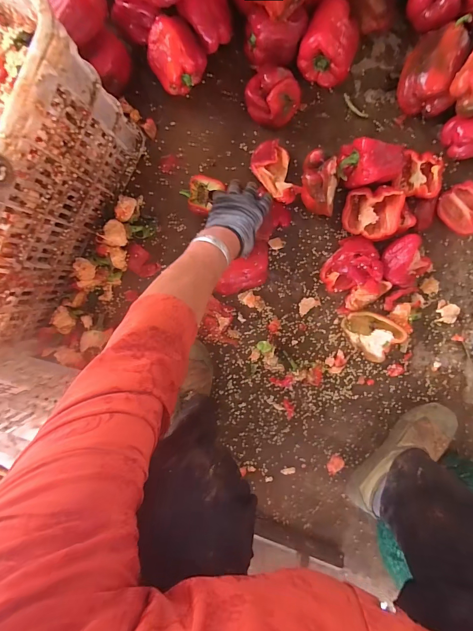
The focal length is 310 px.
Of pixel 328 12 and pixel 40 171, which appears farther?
pixel 328 12

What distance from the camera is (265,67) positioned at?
532 mm

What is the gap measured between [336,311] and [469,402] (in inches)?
12.73

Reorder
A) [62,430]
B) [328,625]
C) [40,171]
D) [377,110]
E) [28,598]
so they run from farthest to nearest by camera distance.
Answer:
1. [377,110]
2. [40,171]
3. [62,430]
4. [328,625]
5. [28,598]

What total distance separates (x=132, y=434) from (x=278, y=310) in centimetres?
44.9

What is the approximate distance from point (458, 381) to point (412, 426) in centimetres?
13.2

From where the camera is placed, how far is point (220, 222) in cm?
46.1

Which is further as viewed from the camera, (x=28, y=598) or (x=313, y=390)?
(x=313, y=390)

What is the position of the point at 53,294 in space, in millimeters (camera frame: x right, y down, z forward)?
(-360, -41, 607)

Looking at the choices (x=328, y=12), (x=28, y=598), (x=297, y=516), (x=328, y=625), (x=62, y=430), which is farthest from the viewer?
(x=297, y=516)

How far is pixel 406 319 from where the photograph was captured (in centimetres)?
57.5

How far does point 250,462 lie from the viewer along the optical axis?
65.4 centimetres

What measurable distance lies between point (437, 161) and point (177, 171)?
1.555 feet

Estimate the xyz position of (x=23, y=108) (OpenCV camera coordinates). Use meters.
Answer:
(-0.238, -0.232, 0.345)

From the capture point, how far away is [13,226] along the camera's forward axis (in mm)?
433

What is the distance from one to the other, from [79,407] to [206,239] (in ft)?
0.875

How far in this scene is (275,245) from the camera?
0.593m

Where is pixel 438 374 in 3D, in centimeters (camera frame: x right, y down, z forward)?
(39.7, 11.7, 60.9)

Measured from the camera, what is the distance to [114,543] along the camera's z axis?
15.5 centimetres

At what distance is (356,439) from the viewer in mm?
632

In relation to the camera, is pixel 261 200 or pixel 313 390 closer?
pixel 261 200

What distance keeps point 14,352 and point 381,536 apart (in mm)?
781

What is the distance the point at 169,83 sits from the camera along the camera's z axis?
1.789 ft
